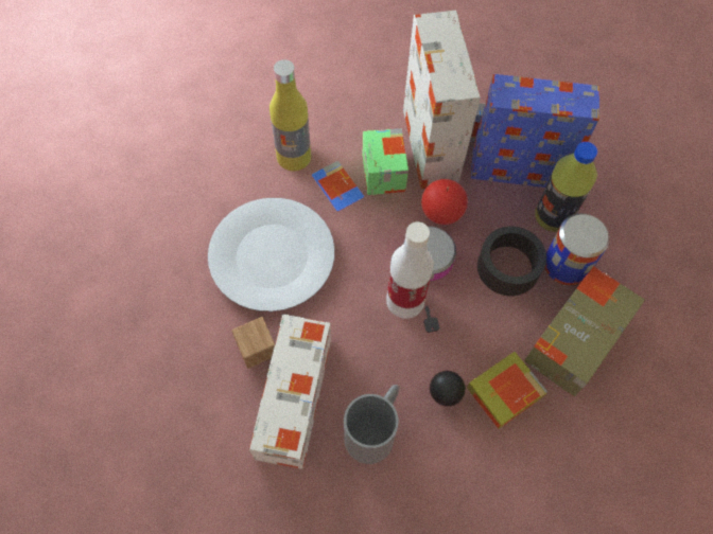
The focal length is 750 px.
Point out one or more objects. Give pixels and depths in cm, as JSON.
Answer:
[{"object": "mug", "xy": [370, 426], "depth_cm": 109.8}, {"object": "cube", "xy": [254, 342], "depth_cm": 110.2}, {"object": "bottle", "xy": [290, 120], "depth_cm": 116.2}]

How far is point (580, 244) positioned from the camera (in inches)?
43.76

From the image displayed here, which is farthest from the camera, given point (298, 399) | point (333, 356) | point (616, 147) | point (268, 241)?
point (616, 147)

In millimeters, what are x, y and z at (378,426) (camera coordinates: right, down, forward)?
(32, 234, 1098)

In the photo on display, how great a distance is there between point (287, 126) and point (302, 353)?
360mm

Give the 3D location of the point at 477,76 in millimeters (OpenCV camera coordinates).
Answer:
(223, -350, 1382)

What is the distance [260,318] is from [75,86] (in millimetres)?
601

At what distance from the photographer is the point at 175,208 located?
1.26 m

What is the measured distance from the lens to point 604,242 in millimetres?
1113

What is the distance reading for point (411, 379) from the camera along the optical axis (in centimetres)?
113.3

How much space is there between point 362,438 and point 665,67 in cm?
89.2

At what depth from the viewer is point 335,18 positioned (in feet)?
4.72

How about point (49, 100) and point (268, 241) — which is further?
point (49, 100)

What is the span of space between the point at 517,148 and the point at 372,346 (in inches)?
15.28

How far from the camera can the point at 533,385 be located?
1103 mm

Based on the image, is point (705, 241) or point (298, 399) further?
point (705, 241)

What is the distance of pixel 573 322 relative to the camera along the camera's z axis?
3.616 ft

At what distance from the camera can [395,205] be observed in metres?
1.26
